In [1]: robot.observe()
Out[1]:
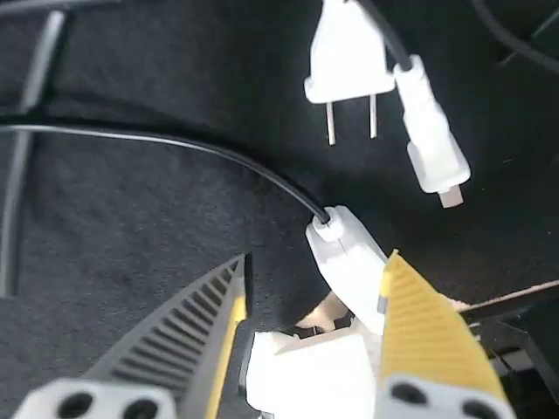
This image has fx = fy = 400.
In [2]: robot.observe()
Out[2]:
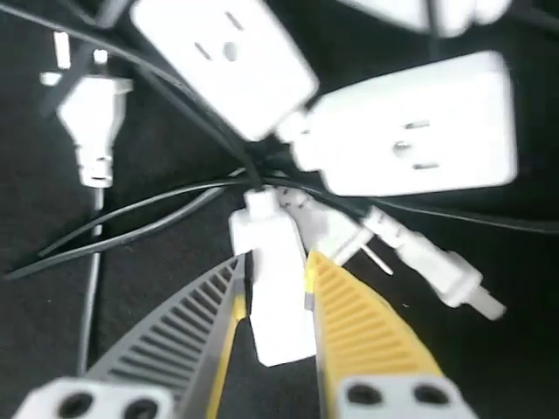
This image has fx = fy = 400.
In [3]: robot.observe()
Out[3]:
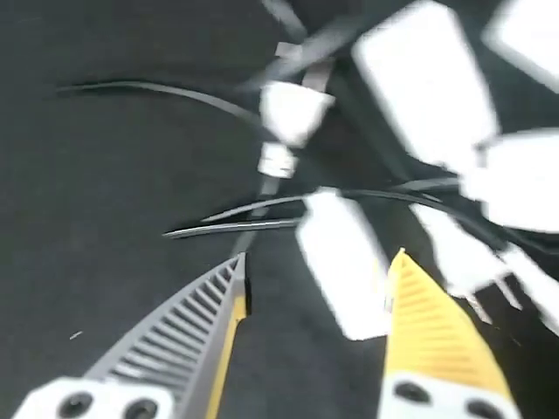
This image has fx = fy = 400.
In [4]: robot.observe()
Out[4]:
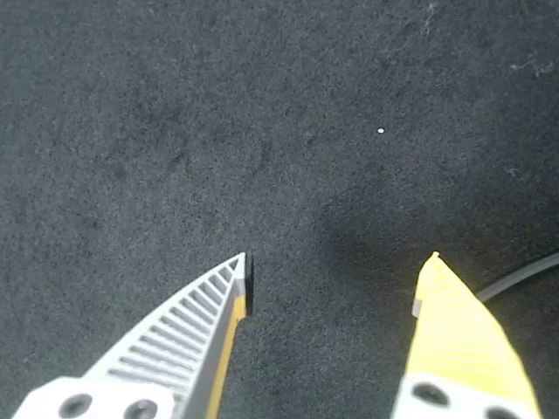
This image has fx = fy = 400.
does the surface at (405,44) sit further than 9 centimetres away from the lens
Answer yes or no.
yes
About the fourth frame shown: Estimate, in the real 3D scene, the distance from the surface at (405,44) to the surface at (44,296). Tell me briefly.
Estimated: 18.9 centimetres.
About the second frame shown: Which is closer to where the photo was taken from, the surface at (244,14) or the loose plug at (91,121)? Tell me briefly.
Looks like the surface at (244,14).
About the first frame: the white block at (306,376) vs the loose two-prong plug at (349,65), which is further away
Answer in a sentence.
The white block sits farther back.
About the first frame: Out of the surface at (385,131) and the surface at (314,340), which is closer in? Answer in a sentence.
It's the surface at (385,131).
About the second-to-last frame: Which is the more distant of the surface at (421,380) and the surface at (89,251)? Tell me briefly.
Farther: the surface at (89,251)
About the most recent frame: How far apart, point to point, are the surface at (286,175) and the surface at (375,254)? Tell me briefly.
~4.8 centimetres
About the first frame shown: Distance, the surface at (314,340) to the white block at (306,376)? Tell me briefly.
Roughly 1.7 centimetres.
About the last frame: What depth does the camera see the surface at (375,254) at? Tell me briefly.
Roughly 15.9 centimetres.
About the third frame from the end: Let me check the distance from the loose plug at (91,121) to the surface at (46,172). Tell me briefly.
Estimated: 2.8 centimetres.
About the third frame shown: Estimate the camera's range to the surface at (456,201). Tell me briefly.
16.5 centimetres or so.
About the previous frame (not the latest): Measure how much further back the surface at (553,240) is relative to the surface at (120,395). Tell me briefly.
Close to 8.9 centimetres.
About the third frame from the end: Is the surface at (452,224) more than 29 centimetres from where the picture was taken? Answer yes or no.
no
